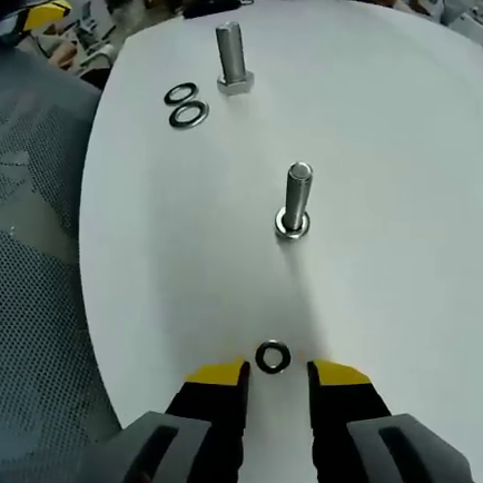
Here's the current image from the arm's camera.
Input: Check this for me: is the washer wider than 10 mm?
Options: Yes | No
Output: Yes
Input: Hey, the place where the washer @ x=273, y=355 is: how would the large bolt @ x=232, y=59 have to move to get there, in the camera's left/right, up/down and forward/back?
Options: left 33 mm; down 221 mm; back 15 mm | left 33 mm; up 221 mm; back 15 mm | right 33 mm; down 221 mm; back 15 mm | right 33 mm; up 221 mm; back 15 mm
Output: right 33 mm; down 221 mm; back 15 mm
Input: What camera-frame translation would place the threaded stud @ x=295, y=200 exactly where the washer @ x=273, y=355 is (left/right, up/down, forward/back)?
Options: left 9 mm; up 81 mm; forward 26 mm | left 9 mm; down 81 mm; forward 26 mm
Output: left 9 mm; down 81 mm; forward 26 mm
